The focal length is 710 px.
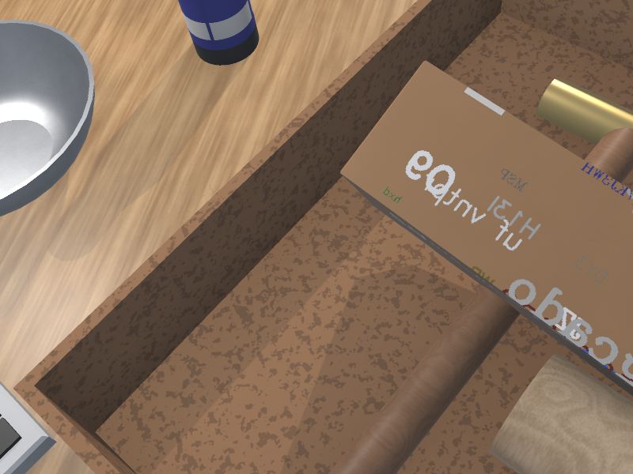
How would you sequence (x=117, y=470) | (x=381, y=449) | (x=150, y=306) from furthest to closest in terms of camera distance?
(x=150, y=306), (x=381, y=449), (x=117, y=470)

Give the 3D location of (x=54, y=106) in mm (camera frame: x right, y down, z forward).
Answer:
(-186, -93, 505)

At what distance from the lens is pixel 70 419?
32.3cm

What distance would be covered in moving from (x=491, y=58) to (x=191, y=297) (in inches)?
10.38

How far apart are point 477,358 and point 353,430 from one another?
0.073 meters

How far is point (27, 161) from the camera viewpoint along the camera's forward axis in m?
0.488

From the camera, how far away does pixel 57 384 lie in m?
0.334

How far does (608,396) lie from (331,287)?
0.527 ft

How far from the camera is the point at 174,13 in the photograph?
1.825 ft

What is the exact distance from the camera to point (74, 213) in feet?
1.524

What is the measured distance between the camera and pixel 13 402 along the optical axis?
1.264ft

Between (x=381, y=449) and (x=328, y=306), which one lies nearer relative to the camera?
(x=381, y=449)

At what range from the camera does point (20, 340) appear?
0.420 meters

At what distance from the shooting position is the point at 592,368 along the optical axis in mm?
368

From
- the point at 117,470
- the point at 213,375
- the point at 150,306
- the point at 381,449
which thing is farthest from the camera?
the point at 213,375

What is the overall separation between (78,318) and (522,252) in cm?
26.0

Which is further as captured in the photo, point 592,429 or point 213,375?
point 213,375

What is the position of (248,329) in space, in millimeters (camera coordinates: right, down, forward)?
(-38, 52, 403)

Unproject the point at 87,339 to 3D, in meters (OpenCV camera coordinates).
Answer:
(-0.107, 0.048, 0.334)

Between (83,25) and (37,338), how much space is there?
0.268 m

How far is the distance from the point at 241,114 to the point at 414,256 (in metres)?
0.164

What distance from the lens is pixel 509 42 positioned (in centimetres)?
49.4
